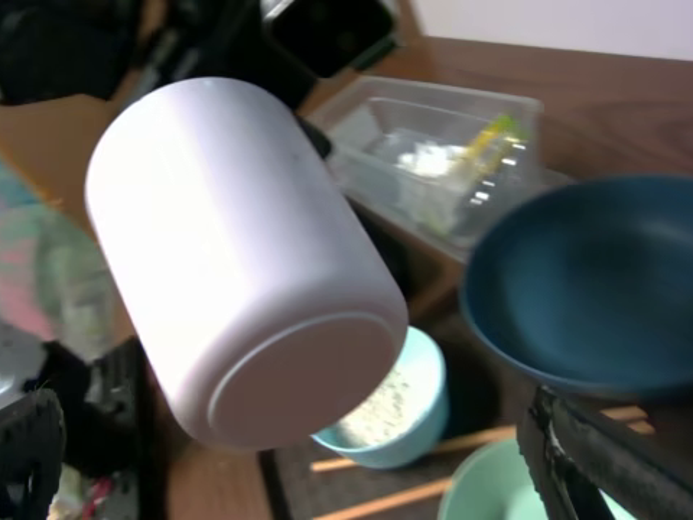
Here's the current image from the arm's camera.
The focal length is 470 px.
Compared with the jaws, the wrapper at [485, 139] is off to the right.
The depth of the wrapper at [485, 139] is 0.462 m.
